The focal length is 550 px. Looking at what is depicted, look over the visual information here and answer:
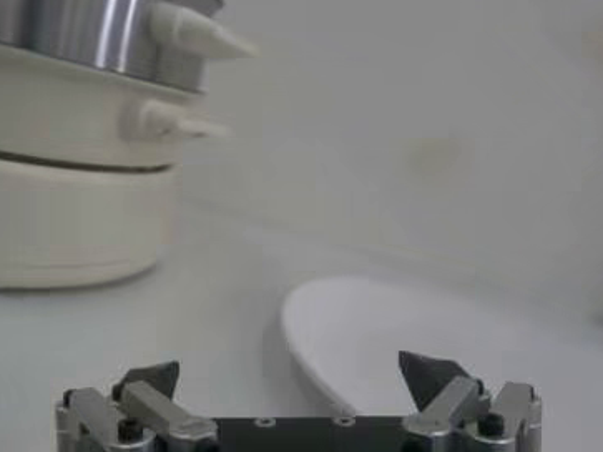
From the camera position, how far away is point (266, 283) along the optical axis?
1.631ft

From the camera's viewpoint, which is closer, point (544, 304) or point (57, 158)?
point (57, 158)

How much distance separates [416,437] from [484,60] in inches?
23.85

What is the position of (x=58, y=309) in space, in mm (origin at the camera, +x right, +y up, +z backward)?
(-156, -54, -340)

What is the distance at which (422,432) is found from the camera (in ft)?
0.495

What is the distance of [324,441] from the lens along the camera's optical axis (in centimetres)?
15.3

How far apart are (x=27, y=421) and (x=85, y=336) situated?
0.086m

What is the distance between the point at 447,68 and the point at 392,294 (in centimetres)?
33.2

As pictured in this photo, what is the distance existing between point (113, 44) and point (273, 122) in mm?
386

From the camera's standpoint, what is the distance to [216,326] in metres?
0.379

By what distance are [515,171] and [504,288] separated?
0.147m

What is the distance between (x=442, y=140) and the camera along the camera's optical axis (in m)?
0.687

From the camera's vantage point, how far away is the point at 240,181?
71.3 centimetres

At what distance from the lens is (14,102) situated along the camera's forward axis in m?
0.300

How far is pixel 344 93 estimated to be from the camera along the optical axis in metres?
0.687

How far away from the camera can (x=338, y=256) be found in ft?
2.136

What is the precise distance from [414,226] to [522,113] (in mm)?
184

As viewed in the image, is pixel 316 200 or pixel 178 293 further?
pixel 316 200

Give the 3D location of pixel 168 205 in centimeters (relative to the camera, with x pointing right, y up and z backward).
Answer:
(-10.8, 1.7, -43.7)

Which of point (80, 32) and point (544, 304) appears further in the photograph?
point (544, 304)

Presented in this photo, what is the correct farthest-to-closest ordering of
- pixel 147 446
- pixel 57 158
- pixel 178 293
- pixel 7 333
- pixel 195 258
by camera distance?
pixel 195 258, pixel 178 293, pixel 57 158, pixel 7 333, pixel 147 446

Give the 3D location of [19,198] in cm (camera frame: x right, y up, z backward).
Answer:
(-16.8, 1.6, -31.4)

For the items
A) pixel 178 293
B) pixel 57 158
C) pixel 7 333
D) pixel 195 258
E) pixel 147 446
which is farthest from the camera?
pixel 195 258
